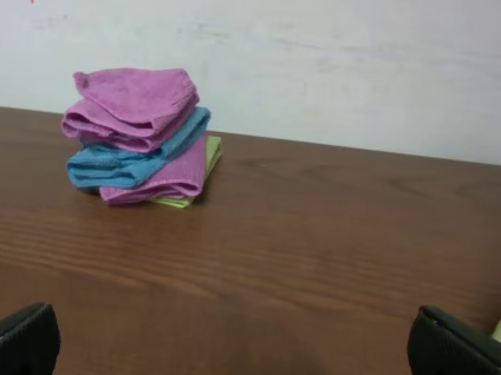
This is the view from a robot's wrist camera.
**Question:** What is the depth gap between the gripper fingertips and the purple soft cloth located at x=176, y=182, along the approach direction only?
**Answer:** about 299 millimetres

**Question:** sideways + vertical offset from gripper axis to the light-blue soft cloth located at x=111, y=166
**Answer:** 125 millimetres left / 85 millimetres down

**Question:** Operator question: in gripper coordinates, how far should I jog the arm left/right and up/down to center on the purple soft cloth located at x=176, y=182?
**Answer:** 57 millimetres left / 101 millimetres down

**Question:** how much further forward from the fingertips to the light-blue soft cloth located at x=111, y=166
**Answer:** about 303 millimetres

